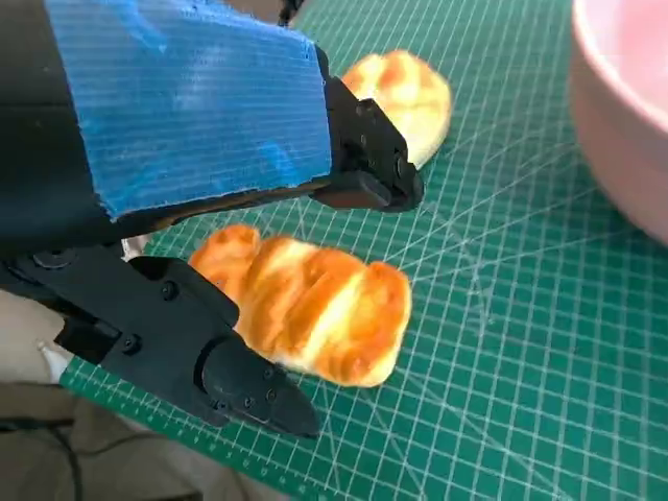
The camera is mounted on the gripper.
> Determine whether pixel [595, 165] is positioned farther from the camera than pixel [195, 396].
Yep.
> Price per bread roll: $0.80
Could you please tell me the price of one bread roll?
One bread roll costs $0.80.
> How far away does the round bun seen at [402, 99] sit from the point where this was shot (mm)?
It's roughly 233 mm from the lens.
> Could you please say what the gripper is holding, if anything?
The gripper does not appear to be holding anything, as its jaws are open.
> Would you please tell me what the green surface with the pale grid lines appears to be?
It appears to be a cutting mat.
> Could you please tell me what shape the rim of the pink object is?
The rim of the pink object is curved, as if it were round.
